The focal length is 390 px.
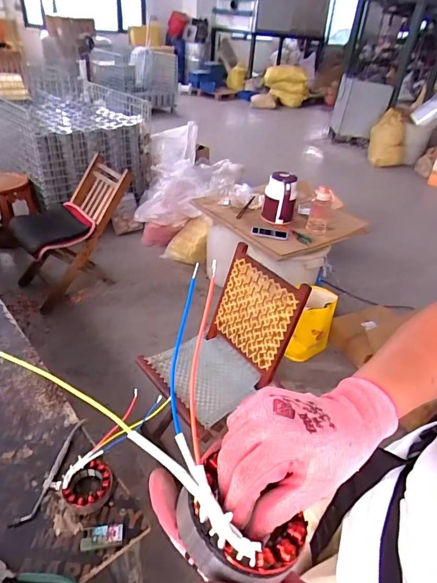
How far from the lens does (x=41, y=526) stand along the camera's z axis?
2.236 ft

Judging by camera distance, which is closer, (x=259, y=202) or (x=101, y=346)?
(x=101, y=346)

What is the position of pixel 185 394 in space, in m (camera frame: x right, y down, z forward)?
(-0.098, 0.307, 1.162)

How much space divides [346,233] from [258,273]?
2.865 ft

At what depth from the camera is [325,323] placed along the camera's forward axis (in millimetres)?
1744

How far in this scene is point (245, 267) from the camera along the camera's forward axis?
1.19 meters

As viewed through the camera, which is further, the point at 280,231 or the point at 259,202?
the point at 259,202

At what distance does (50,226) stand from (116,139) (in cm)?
87.0

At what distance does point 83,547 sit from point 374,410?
59.3cm

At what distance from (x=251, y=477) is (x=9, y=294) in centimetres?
217.5

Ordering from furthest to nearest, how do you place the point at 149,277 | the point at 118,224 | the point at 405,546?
the point at 118,224 → the point at 149,277 → the point at 405,546

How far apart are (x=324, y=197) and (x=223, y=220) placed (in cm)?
48.1

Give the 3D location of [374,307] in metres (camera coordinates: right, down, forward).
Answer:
(0.858, 0.086, 2.141)

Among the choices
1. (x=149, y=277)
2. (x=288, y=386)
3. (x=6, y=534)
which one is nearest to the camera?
(x=6, y=534)

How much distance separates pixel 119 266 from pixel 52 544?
1735 millimetres

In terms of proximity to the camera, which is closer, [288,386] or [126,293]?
[288,386]

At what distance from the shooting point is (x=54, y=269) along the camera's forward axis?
1960mm

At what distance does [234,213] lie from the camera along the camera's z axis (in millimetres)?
1971

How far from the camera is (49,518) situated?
0.69 metres

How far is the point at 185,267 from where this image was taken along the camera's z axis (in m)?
2.41

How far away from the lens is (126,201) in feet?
8.43

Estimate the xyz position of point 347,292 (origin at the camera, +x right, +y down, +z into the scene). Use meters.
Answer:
(0.760, 0.003, 2.287)

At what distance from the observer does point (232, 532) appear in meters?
0.24
